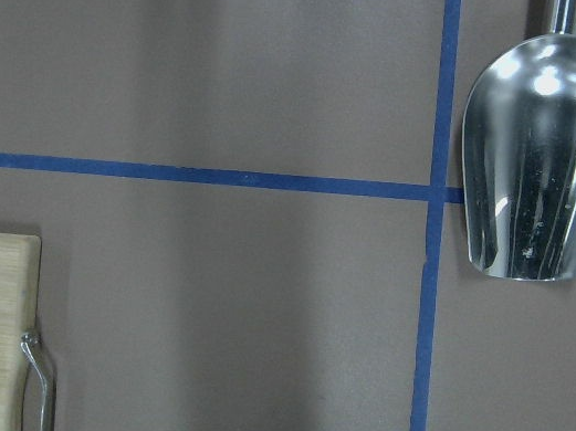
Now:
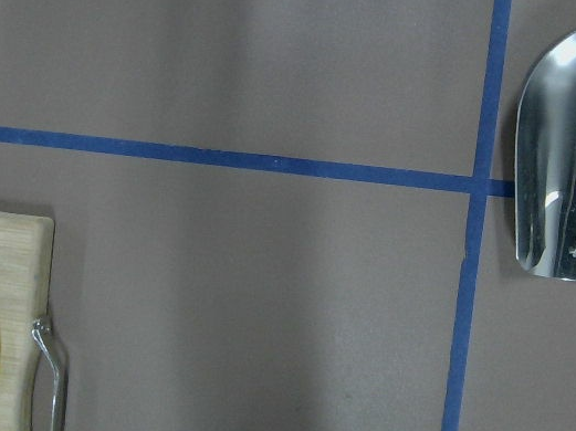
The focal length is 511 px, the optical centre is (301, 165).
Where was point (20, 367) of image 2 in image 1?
[10, 378]
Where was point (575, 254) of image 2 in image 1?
[528, 255]
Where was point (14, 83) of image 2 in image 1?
[2, 111]
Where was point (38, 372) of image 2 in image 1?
[27, 383]
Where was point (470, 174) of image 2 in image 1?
[427, 183]
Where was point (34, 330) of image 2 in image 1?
[23, 343]
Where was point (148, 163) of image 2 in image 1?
[128, 181]
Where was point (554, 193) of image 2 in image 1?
[504, 199]
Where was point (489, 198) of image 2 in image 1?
[446, 205]
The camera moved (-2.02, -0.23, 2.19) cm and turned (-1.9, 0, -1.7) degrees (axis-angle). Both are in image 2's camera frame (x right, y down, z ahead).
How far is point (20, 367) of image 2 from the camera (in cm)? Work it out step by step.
Same point in image 1: (10, 378)
Lens distortion: small
With the camera's turn undone = (10, 378) rotated by (1.9, 0, 1.7) degrees = (8, 350)
Parallax in y = 350 - 367 = -17 px
Pixels from centre = 350 - 165 = 185 px
Depth = (focal length * move down - pixels from centre * move ahead) / parallax = (511 * (-0.23) - 185 * 2.19) / (-17) = (-117.53 - 405.15) / (-17) = -522.68 / (-17) = 30.7 cm
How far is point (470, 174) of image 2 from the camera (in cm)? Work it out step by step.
Same point in image 1: (427, 183)
Lens distortion: small
With the camera's turn undone = (427, 183) rotated by (1.9, 0, 1.7) degrees = (427, 170)
Parallax in x = 427 - 470 = -43 px
Pixels from centre = 427 - 301 = 126 px
Depth = (focal length * move right - pixels from centre * move ahead) / parallax = (511 * (-2.02) - 126 * 2.19) / (-43) = (-1032.22 - 275.94) / (-43) = -1308.16 / (-43) = 30.4 cm
